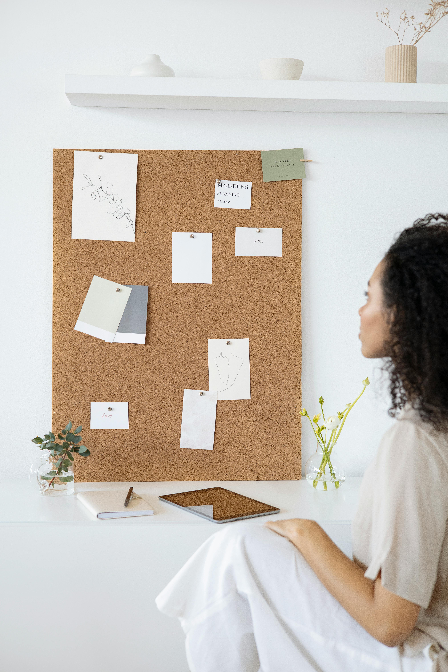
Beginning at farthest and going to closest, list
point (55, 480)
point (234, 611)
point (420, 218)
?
point (55, 480) > point (420, 218) > point (234, 611)

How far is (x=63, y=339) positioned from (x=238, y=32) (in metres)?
0.88

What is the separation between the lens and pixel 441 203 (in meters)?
1.51

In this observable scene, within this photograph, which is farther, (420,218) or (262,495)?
(262,495)

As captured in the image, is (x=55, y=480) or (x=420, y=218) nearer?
(x=420, y=218)

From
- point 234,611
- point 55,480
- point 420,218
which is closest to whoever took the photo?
point 234,611

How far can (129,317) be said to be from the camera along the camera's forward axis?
4.74 feet

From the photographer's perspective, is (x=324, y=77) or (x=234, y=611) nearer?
(x=234, y=611)

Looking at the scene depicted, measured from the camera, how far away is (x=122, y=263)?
144cm

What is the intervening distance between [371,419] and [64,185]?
978 mm

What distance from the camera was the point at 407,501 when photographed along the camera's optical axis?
711 mm

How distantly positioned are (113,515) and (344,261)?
0.84 metres

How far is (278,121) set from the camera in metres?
1.46

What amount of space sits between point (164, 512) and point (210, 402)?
0.33 metres

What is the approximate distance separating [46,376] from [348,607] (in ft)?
3.16

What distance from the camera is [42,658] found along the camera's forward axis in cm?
114

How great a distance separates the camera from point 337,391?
4.95 ft

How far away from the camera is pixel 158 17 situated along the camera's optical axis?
144cm

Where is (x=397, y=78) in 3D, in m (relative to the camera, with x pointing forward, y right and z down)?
(1.39, 0.42, -0.62)

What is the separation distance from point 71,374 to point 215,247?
477 millimetres

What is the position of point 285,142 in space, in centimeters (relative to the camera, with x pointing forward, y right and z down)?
(146, 15, -49)

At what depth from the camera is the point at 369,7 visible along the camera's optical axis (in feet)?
4.83

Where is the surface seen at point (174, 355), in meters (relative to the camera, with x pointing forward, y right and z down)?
(1.46, -0.12, 0.05)
